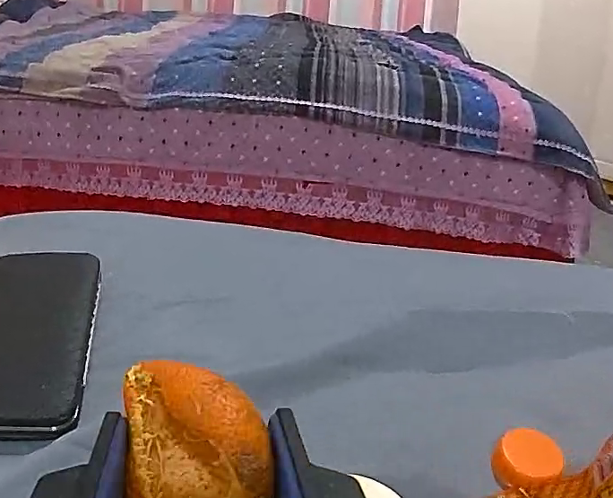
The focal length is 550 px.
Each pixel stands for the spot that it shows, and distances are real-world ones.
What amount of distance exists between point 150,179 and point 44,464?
1.047 m

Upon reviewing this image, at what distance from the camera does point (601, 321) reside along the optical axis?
0.379m

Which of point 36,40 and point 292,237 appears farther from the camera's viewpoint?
point 36,40

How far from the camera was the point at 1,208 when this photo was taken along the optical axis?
124.5 centimetres

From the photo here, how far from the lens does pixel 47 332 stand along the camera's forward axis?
279mm

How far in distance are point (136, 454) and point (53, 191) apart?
1260mm

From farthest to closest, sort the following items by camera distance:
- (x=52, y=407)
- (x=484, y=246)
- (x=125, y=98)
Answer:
(x=484, y=246)
(x=125, y=98)
(x=52, y=407)

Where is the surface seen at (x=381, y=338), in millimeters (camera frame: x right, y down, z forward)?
(46, 53, 330)

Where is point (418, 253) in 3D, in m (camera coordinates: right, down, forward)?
(0.092, 0.003, 0.448)

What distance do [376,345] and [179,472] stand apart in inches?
9.40

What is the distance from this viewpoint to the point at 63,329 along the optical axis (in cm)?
28.3

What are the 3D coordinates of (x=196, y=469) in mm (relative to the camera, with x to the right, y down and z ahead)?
(-20, 41, 97)

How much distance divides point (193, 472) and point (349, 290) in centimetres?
28.6

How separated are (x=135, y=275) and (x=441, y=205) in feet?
3.062

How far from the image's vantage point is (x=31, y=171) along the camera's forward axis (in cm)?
118.8

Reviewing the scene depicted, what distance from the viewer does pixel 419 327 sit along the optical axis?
1.123 ft

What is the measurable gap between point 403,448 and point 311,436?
47 millimetres

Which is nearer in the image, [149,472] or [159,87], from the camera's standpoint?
[149,472]

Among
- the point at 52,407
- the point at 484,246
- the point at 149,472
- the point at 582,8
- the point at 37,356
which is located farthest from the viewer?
the point at 582,8

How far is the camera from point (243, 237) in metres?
0.430

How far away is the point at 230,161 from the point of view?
1.175 m

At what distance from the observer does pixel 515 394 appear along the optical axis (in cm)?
30.8

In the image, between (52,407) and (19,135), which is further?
(19,135)
